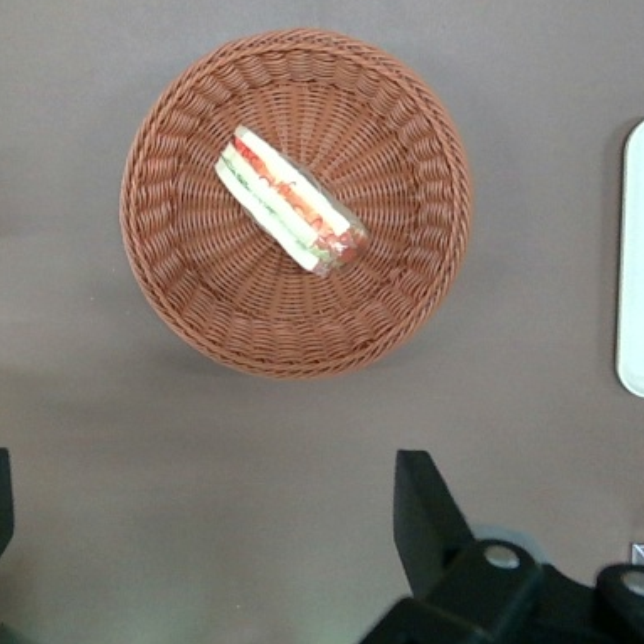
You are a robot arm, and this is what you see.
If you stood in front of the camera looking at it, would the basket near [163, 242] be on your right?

Yes.

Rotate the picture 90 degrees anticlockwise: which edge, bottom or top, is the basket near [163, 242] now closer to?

Bottom.

